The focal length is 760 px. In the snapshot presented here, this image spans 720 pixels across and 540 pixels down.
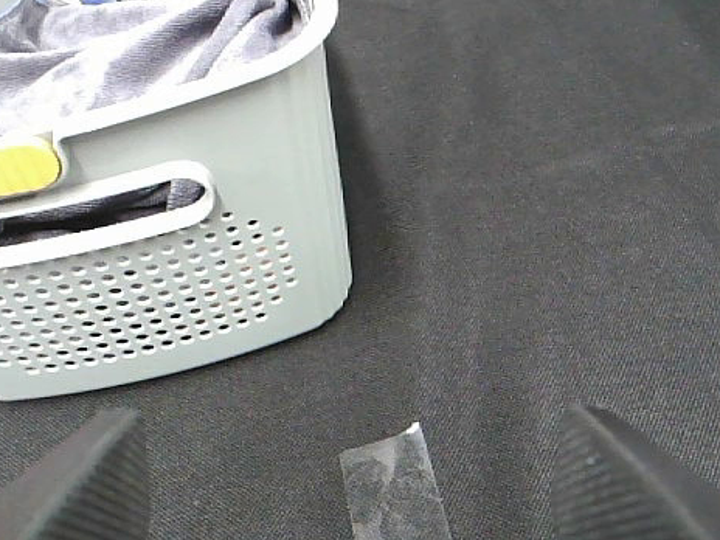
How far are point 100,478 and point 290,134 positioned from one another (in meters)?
0.237

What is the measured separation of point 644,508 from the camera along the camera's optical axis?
0.092 meters

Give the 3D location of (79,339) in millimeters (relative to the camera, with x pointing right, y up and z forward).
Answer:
(-138, -34, 376)

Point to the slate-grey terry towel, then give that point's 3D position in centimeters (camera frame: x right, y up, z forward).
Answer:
(120, 45), at (-13.7, 12.8, 43.7)

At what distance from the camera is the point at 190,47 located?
0.435 m

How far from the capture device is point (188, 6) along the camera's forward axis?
434 millimetres

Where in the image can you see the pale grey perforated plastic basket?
[137, 297]

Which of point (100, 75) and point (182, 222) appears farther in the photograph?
point (100, 75)

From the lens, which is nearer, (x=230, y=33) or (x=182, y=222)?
(x=182, y=222)

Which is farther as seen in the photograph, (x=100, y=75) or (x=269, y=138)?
(x=100, y=75)

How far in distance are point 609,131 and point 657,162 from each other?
4.1 centimetres

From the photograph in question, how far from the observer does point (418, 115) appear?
54.9 centimetres

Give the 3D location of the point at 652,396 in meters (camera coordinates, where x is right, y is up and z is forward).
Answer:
(0.147, -0.063, 0.390)

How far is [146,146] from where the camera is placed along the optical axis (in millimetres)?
292

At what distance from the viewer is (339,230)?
402mm

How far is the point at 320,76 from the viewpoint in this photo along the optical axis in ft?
1.046

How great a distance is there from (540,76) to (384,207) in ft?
0.555

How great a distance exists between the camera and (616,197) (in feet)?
1.569

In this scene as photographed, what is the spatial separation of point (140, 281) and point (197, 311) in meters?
0.038
